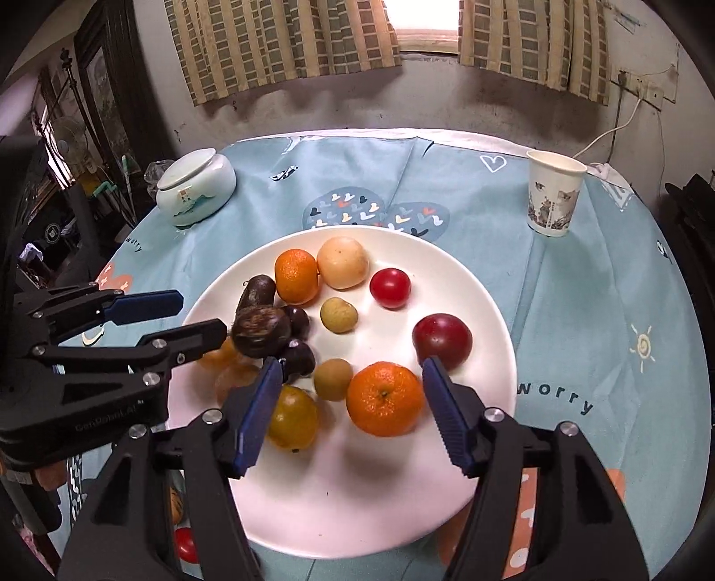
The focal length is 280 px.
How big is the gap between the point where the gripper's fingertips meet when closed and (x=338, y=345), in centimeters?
7.5

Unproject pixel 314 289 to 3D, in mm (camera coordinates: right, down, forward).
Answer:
(-31, -2, 216)

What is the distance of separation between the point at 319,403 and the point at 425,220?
0.694 feet

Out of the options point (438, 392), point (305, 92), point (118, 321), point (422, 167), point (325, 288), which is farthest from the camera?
point (305, 92)

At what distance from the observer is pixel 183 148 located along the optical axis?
3.757 ft

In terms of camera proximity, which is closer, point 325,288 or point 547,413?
point 547,413

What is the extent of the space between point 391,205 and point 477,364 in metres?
0.207

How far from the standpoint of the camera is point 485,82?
0.589m

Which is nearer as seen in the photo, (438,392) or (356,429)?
(438,392)

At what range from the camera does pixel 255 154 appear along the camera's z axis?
0.472 metres

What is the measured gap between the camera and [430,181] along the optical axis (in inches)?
12.67

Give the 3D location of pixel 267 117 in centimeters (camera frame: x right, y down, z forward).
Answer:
(-35.8, -71.8, 92.8)

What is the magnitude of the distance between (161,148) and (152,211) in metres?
1.140

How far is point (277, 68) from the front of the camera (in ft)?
2.117

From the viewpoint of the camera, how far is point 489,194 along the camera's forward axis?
291 millimetres

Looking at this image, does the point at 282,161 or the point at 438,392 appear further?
the point at 282,161

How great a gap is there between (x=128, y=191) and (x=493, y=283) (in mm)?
1806

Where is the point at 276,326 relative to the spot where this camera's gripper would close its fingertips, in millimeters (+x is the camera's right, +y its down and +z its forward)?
(-51, -14, 41)

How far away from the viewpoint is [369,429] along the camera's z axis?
0.141 m

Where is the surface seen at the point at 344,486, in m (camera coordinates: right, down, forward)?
(-0.006, 0.121, 0.139)

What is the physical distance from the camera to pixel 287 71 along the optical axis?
651 mm

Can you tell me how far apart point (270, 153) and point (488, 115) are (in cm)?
70.5

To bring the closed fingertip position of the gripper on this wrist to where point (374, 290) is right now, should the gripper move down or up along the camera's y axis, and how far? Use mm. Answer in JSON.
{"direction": "up", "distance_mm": 38}

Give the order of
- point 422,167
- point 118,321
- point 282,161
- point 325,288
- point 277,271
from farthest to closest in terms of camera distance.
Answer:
point 282,161, point 422,167, point 325,288, point 277,271, point 118,321

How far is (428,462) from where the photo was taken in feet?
0.459

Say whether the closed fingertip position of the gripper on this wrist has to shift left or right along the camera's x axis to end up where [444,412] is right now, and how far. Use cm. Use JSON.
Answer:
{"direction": "right", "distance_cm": 3.1}

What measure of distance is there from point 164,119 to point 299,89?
877 mm
